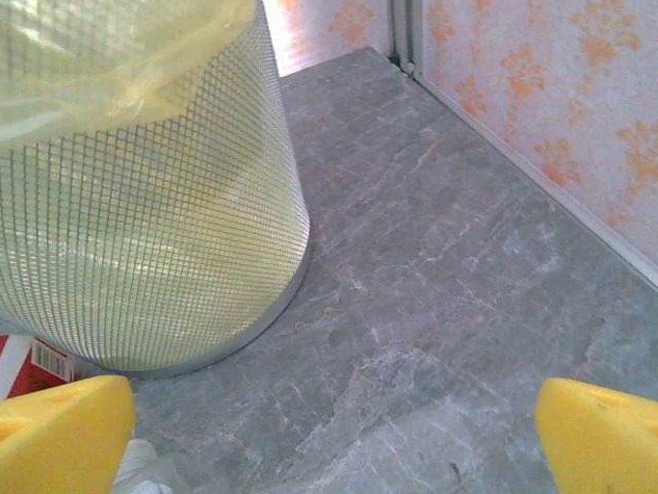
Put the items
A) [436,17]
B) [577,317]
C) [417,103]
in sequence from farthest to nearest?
[436,17], [417,103], [577,317]

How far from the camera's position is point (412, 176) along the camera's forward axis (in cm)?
36.2

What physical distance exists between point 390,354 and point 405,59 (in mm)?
419

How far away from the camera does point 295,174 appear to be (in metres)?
0.272

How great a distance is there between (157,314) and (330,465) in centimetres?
12.8

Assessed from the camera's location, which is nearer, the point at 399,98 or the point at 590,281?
the point at 590,281

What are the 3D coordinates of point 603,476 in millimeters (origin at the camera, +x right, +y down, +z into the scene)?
(50, 42, 73)

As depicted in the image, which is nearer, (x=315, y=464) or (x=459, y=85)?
(x=315, y=464)

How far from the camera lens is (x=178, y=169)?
174mm

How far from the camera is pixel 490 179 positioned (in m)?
0.342

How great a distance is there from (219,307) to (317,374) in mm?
76

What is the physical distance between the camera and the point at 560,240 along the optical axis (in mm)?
292

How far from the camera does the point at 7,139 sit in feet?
0.394

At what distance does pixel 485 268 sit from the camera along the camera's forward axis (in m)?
0.289

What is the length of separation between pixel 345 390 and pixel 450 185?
0.194 metres

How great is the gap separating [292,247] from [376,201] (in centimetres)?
10.2

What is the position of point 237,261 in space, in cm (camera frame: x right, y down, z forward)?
(-5.3, 0.8, 23.8)

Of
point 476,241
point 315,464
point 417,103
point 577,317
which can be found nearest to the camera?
point 315,464

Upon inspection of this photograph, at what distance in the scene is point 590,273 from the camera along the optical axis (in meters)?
0.273

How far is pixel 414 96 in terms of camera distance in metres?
0.440

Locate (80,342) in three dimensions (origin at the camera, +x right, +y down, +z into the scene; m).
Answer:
(-0.135, 0.052, 0.221)

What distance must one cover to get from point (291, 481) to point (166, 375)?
109mm
